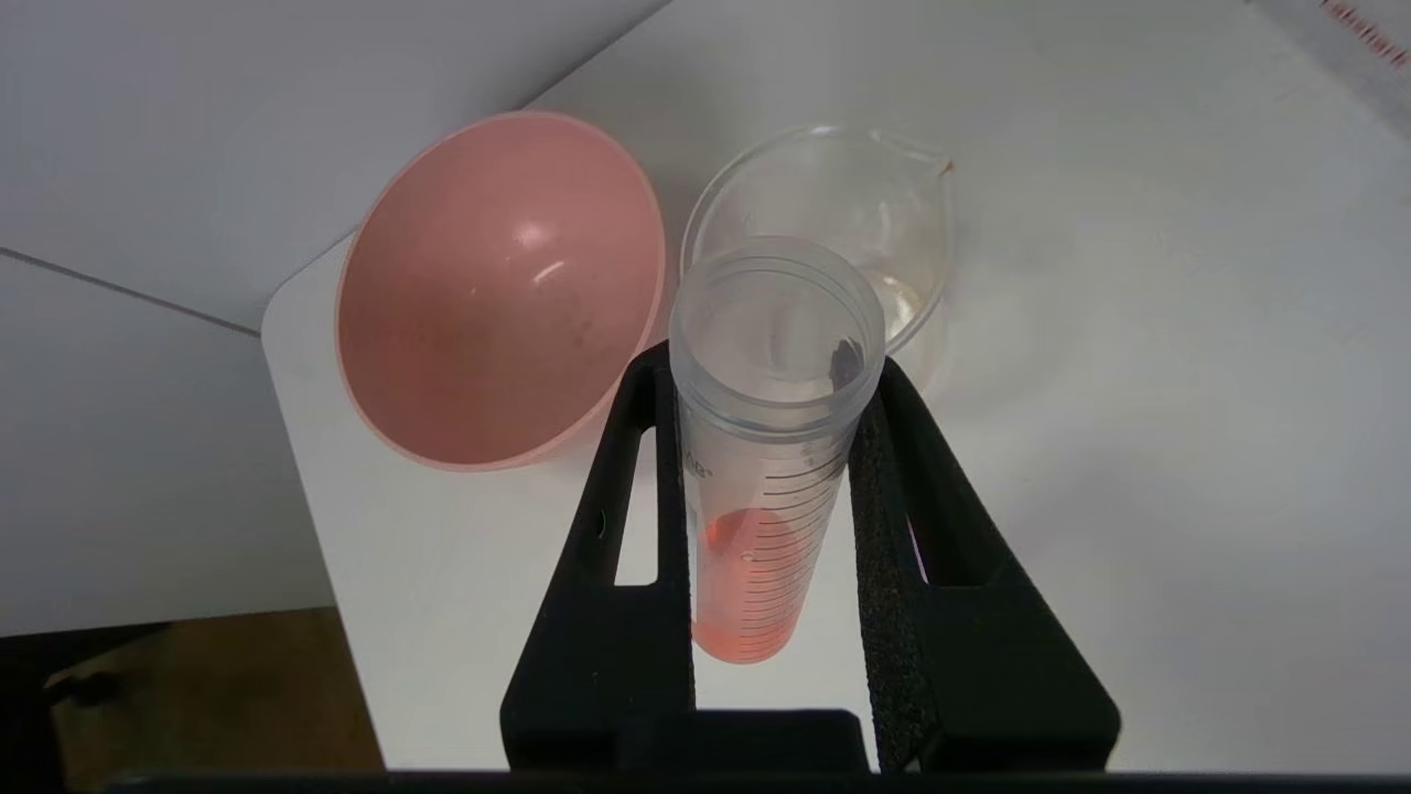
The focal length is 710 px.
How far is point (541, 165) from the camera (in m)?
0.314
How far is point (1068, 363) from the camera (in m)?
0.280
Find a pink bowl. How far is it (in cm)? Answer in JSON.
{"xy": [507, 257], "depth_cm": 34.7}
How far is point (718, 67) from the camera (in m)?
0.360
